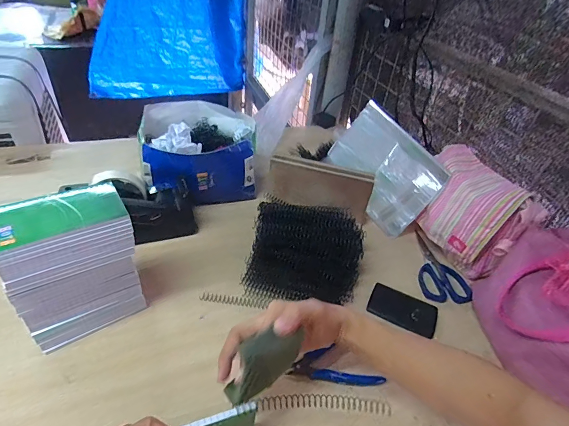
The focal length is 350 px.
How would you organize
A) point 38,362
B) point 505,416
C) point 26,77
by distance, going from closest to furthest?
point 505,416 < point 38,362 < point 26,77

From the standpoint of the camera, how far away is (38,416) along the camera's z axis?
1.307ft

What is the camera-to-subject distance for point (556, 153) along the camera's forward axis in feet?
1.91

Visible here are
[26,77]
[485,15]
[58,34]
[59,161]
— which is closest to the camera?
[485,15]

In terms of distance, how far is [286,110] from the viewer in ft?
3.25

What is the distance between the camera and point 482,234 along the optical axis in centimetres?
58.0

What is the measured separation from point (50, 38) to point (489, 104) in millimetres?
2264

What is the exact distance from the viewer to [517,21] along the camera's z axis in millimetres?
599

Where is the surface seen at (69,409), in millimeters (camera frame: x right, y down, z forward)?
(-248, 227, 407)

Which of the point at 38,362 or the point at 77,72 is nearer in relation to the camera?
the point at 38,362

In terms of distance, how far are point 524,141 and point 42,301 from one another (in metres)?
0.78

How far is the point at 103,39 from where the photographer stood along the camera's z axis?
5.182ft

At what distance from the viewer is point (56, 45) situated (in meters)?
1.97

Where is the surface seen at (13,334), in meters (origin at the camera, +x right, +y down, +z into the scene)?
(-0.363, 0.163, 0.471)

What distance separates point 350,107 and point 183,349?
0.93 m

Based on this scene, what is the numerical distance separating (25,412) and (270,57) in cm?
187.2

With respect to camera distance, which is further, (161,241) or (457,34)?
(457,34)

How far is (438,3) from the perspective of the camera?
77.8 cm

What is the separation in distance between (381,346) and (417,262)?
0.30 m

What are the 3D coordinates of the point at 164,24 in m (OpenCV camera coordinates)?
(-0.614, -0.963, 1.798)

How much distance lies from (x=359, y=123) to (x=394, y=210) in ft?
0.75

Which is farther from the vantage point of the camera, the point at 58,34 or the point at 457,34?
the point at 58,34

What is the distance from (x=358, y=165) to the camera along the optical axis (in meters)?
0.80
